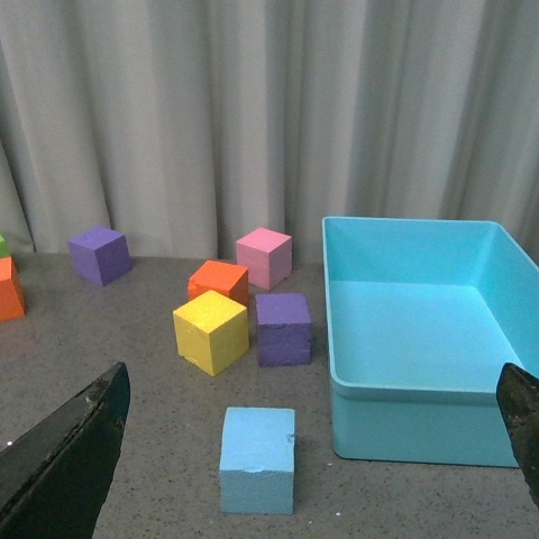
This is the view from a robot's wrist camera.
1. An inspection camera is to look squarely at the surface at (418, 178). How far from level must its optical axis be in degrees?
about 0°
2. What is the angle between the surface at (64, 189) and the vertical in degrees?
about 5°
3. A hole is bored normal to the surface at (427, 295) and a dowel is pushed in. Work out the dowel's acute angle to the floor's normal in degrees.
about 1°
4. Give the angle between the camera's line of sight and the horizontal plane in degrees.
about 30°
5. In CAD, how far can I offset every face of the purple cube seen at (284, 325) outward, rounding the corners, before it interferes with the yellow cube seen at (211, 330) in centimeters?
about 1.1 centimetres
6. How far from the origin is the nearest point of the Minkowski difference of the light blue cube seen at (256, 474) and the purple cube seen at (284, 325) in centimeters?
about 11.0 centimetres
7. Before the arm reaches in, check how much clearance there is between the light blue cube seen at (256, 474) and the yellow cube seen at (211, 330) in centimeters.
about 10.0 centimetres
